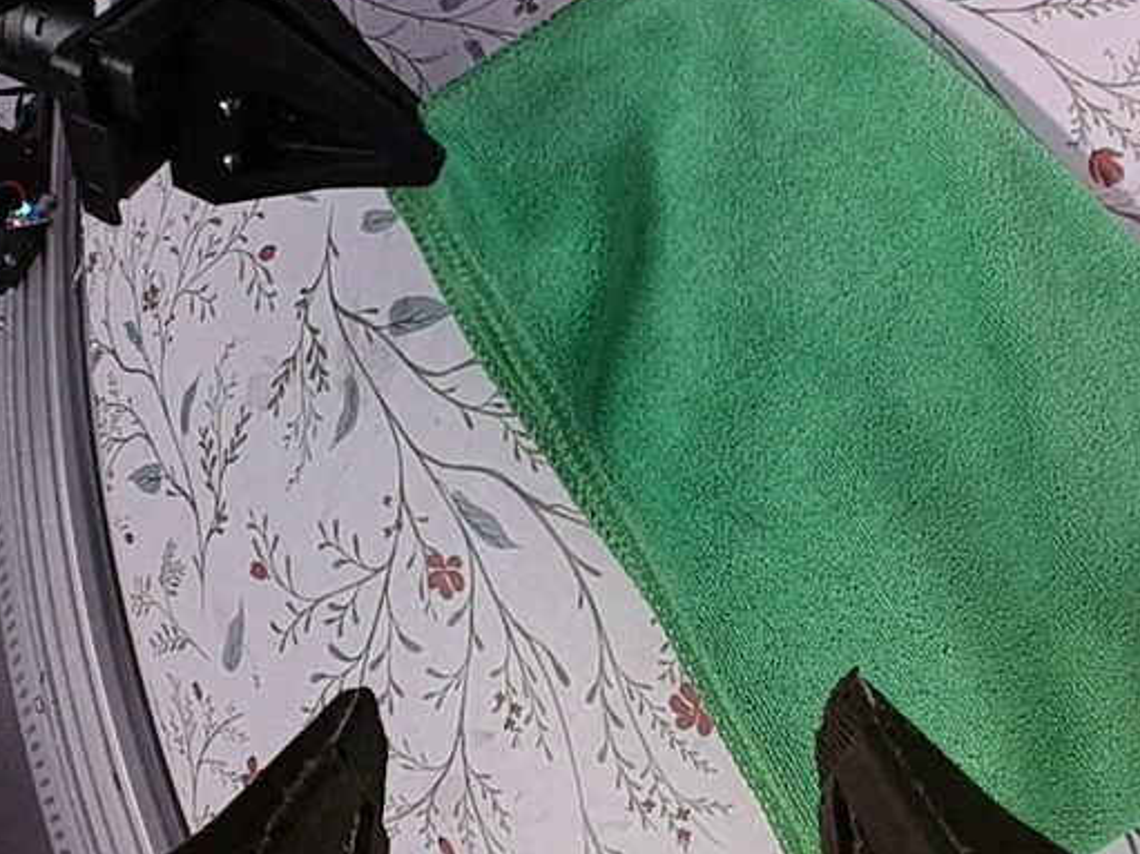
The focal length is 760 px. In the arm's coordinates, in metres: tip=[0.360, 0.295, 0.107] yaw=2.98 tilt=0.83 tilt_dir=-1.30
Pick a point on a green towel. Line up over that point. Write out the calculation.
Green towel: at (880, 406)
Going straight down, the gripper lands at: (752, 650)
Error right in the picture ≈ 0.034 m
Error up in the picture ≈ 0.055 m
Picture right, in the arm's axes = (cos(yaw), sin(yaw)) = (cos(2.98), sin(2.98)) = (-0.987, 0.161)
Picture up, in the arm's axes = (-sin(yaw), cos(yaw)) = (-0.161, -0.987)
Move = error right * picture right + error up * picture up = 0.034 * (-0.987, 0.161) + 0.055 * (-0.161, -0.987) = (-0.042, -0.049) m
New position = tip + move = (0.360, 0.295) + (-0.042, -0.049) = (0.318, 0.246) m
Distance to move = sqrt((-0.042)^2 + (-0.049)^2) = 0.065 m
Lined up to begin with (within 0.02 m)? 0.065 >= 0.02, so no
